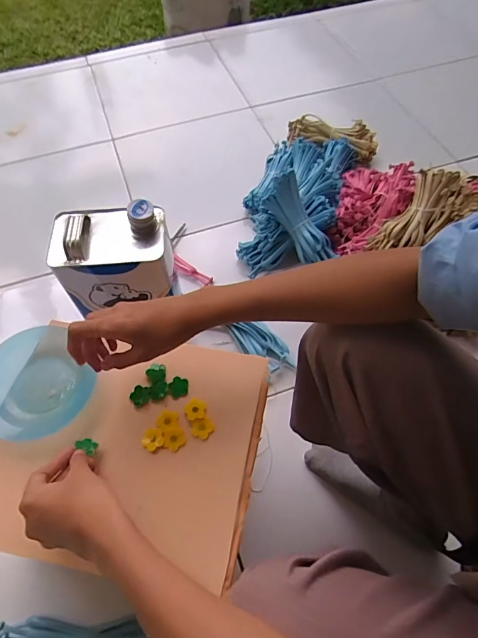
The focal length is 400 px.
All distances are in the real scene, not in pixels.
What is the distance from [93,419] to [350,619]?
0.968 ft

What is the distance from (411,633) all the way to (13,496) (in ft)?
1.20

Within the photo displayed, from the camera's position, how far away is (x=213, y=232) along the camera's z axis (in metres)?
0.88

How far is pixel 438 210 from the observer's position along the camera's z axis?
26.88 inches

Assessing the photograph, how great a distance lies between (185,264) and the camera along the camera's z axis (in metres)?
0.81

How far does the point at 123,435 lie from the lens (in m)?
0.44

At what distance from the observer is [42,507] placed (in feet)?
1.06

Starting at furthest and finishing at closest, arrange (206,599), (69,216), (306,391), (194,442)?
(69,216) → (306,391) → (194,442) → (206,599)

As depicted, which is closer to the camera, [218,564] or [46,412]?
[218,564]

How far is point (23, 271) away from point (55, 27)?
114.9 centimetres

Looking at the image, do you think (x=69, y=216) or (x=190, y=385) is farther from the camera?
(x=69, y=216)

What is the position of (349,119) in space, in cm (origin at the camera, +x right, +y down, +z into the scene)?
(34.1, -61.7, 122.8)

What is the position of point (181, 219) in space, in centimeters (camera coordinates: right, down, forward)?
(-18.5, -31.9, 128.0)

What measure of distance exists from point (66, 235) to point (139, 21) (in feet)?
5.94

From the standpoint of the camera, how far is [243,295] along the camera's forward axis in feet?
1.23

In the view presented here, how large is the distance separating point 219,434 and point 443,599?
23.4 cm

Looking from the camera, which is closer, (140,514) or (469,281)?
(469,281)

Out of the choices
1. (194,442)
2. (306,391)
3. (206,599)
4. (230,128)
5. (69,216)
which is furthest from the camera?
(230,128)

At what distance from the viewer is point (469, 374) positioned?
1.270 feet

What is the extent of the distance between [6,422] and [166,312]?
8.62 inches

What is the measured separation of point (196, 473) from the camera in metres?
0.42

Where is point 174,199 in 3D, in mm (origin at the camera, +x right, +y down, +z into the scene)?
(-201, -369, 1229)

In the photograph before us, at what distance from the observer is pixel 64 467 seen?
1.281 ft
